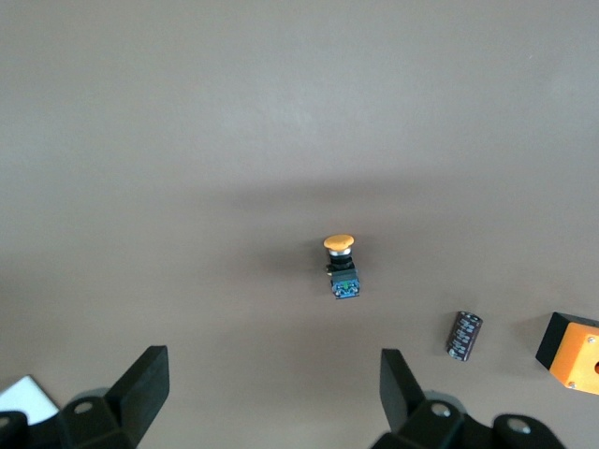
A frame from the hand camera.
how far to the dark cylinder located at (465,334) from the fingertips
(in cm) 40.7 cm
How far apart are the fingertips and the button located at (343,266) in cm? 31.2 cm
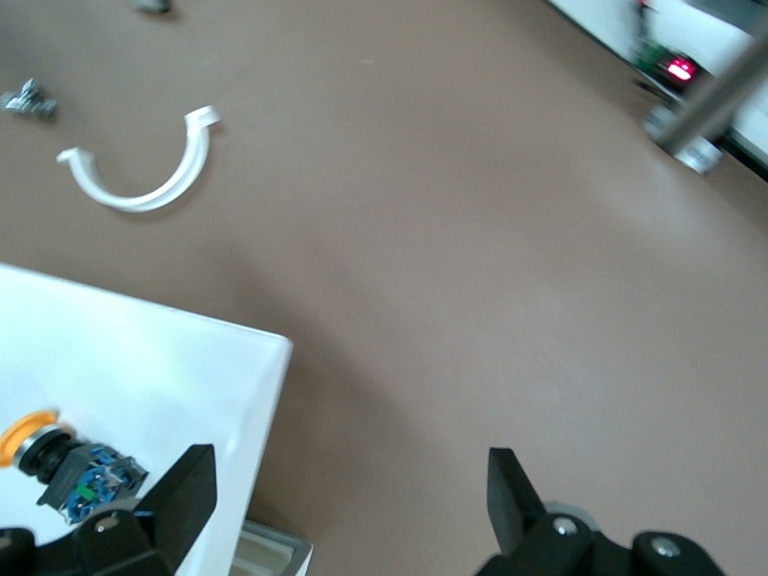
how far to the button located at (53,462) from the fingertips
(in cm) 22.4 cm
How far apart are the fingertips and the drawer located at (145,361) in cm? 21.4 cm
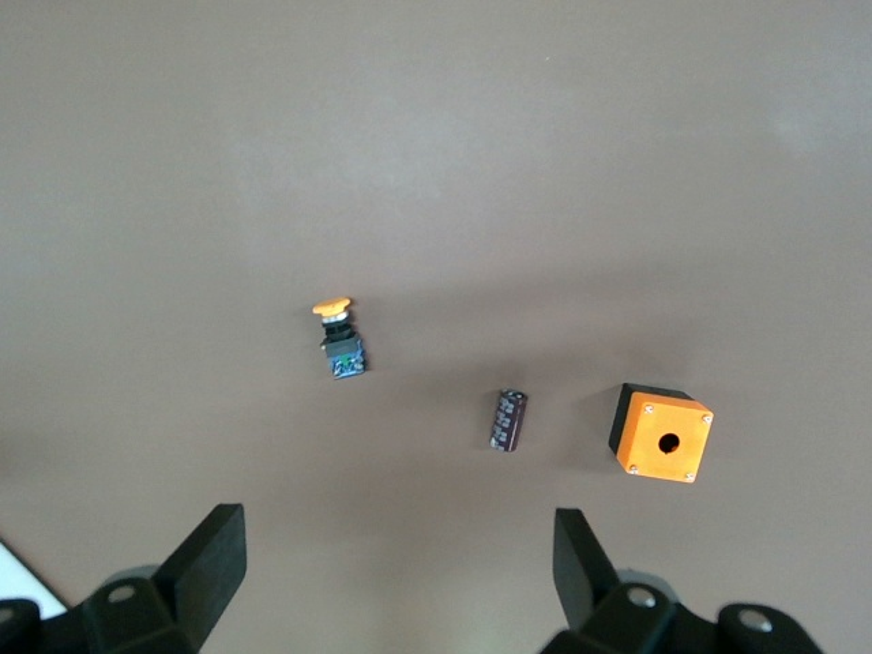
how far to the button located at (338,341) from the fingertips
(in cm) 39.2 cm
